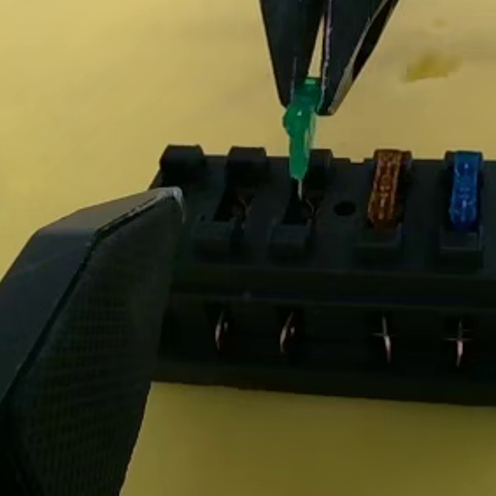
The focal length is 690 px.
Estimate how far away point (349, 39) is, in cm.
11.7
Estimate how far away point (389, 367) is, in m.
0.13
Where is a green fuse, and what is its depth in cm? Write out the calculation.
Position in the image: (300, 134)
Edges: (290, 174), (306, 77)
Span in pixels = √((306 - 290)² + (174 - 77)²) = 98 px
Real span ≈ 1.9 cm
Depth = focal length · real span / span in pixels = 690 · 1.9 / 98 = 13.4 cm
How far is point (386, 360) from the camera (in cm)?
13.4
